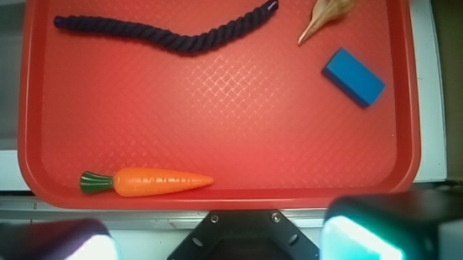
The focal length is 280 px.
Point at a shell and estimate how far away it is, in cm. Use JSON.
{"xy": [330, 10], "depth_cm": 27.6}
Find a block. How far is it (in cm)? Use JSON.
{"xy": [353, 77], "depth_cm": 28.0}
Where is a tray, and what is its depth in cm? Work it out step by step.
Pixel: (221, 102)
Edge pixels: (22, 72), (414, 72)
Apparent size = 414 - 22 = 392 px
True size ~ 41.1 cm
Depth = focal length * true size / apparent size = 280 * 41.1 / 392 = 29.4 cm
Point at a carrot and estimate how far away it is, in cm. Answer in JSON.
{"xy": [148, 181], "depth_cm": 26.8}
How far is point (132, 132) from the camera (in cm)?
28.6
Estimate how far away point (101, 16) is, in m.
0.292
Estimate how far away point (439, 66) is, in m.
0.304
